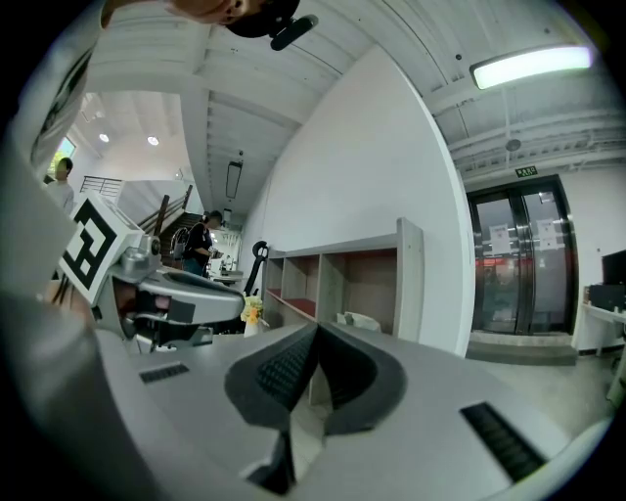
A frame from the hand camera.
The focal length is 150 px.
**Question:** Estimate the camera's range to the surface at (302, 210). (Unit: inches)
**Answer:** It's about 36.4 inches away.

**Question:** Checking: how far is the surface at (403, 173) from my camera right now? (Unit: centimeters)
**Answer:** Roughly 38.7 centimeters.

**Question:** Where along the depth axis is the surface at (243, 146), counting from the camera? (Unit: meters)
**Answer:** It's 1.817 meters away.

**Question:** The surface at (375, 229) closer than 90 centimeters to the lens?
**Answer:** Yep

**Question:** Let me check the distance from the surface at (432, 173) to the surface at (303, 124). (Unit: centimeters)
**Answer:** Close to 156.9 centimeters.

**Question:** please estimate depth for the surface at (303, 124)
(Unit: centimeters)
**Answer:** The depth is 130.3 centimeters.

